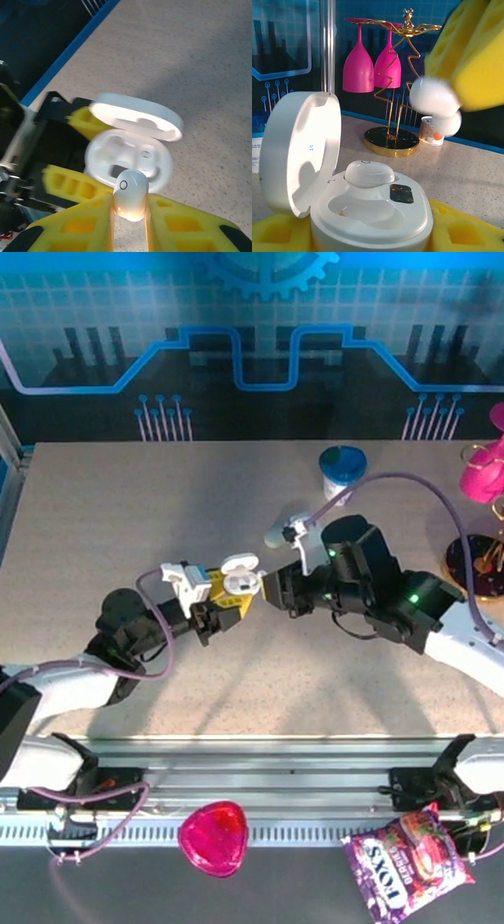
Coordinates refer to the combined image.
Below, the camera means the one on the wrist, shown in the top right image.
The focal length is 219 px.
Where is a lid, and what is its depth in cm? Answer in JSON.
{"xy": [302, 154], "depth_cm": 7.4}
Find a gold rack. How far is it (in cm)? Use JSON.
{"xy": [394, 137], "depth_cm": 60.6}
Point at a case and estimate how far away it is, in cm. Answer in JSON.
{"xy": [371, 224], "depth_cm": 6.1}
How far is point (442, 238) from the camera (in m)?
0.060
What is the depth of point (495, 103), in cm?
7.9
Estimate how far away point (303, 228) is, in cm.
6.3
